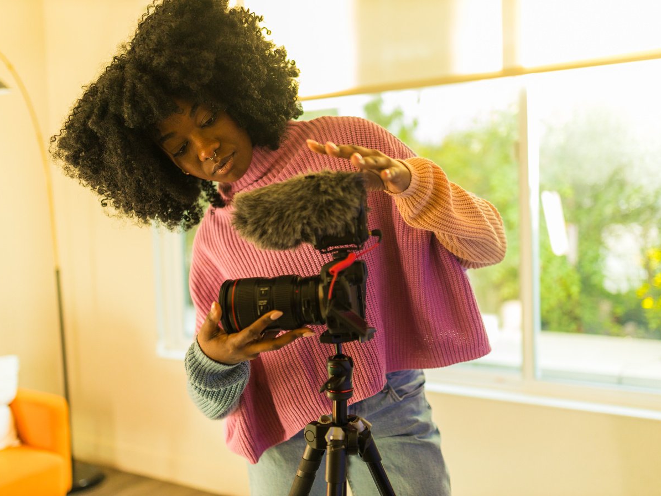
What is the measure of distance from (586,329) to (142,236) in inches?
77.0

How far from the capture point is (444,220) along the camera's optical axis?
40.1 inches

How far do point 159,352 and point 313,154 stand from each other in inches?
78.4

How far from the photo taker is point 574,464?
6.72ft

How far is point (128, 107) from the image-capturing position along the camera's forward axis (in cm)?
121

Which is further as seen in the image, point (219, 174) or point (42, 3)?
point (42, 3)

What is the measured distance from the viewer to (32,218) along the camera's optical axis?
3.11 metres

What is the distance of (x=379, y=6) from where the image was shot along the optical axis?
2272 millimetres

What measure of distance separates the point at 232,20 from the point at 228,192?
37 centimetres

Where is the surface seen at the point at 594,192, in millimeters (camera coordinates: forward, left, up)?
(2221, -930, 196)

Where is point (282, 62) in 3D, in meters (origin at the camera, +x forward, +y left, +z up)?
(1.42, 0.11, 0.42)

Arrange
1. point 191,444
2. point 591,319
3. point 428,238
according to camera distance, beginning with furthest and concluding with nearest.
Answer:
point 191,444, point 591,319, point 428,238

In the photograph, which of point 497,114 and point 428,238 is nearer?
point 428,238

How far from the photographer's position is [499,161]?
2.45 m

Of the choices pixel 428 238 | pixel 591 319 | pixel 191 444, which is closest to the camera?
pixel 428 238

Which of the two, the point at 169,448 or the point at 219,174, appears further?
the point at 169,448

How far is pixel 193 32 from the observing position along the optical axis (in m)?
1.28

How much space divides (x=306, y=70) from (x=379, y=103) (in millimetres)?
320

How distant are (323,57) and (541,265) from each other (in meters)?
1.14

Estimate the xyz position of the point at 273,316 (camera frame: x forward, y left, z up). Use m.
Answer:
(1.00, 0.09, -0.11)

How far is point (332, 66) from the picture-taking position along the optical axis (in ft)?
7.88

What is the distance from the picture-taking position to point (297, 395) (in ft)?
4.27

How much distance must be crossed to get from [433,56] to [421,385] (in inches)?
51.0
